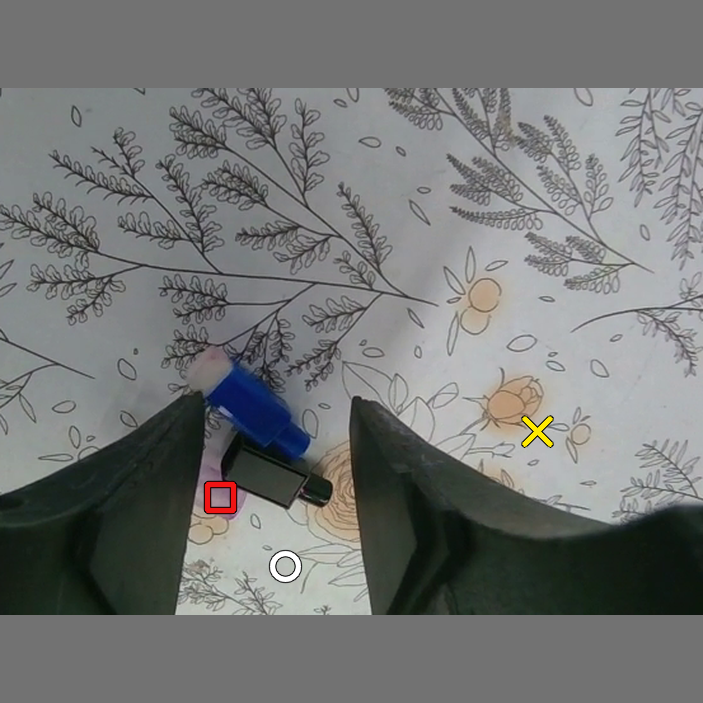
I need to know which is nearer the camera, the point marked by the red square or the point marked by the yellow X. point marked by the red square
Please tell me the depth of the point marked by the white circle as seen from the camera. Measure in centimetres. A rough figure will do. 18
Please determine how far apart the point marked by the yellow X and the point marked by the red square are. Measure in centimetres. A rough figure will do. 11
